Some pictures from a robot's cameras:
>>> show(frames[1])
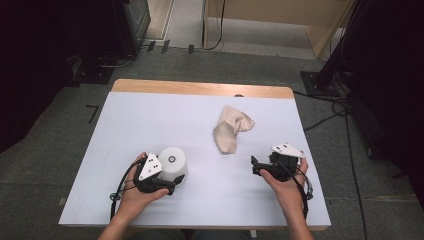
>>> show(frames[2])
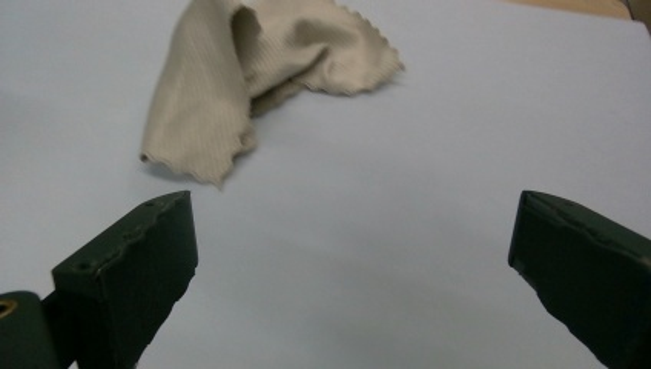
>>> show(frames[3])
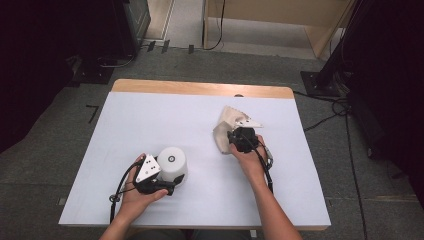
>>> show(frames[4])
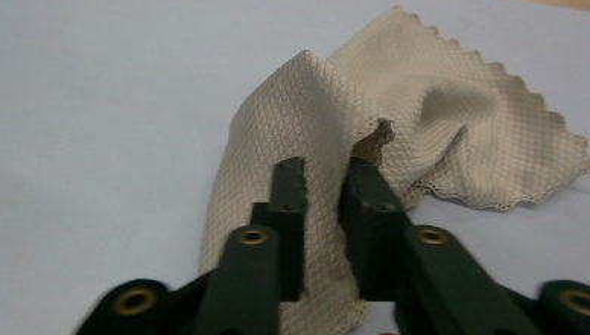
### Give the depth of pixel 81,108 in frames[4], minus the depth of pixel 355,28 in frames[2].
-6.3 centimeters.

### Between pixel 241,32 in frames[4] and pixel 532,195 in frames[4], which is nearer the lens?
Pixel 532,195 in frames[4].

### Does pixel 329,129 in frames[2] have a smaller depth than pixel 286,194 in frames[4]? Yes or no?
No.

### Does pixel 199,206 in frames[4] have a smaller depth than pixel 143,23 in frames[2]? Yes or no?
Yes.

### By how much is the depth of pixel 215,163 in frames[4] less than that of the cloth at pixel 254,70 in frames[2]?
5.9 centimeters.

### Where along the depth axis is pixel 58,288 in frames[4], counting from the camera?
14.4 centimeters.

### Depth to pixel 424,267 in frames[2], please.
16.5 centimeters.

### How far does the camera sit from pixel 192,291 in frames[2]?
15.8 centimeters.

